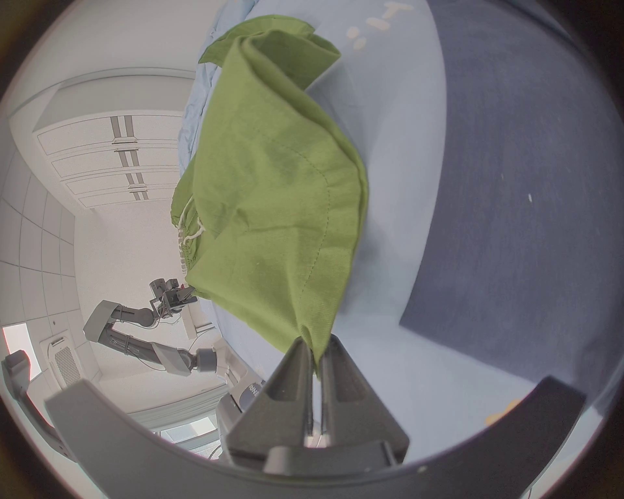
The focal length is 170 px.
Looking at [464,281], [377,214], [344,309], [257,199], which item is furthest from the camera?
[257,199]

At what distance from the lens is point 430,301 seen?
62 millimetres

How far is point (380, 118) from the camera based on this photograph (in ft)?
0.217

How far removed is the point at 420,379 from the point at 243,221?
18.9 cm

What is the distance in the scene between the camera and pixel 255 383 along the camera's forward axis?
0.280m

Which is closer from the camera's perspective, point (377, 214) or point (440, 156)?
point (440, 156)

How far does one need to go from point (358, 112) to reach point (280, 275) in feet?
0.395

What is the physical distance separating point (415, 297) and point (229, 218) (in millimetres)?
190

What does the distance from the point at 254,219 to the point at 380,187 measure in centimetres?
11.1

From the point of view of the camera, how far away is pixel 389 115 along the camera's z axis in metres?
0.063

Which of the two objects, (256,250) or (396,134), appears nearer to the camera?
(396,134)

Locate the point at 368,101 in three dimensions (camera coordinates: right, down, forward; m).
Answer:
(0.030, -0.078, 0.068)

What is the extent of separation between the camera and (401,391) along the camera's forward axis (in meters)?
0.077

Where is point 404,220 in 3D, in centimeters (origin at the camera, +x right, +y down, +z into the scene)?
(4.2, -1.3, 6.9)

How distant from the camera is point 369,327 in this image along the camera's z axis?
91 mm

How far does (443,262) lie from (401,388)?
0.272 ft

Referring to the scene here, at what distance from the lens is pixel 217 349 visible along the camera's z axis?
1.542ft

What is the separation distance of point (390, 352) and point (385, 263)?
0.053m

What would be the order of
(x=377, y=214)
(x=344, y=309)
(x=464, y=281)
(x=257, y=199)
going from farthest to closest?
(x=257, y=199) → (x=344, y=309) → (x=377, y=214) → (x=464, y=281)

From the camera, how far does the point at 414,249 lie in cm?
6.7

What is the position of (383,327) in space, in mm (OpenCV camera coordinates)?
(40, 43, 84)

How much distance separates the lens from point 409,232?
6.8cm

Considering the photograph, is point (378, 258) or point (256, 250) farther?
point (256, 250)
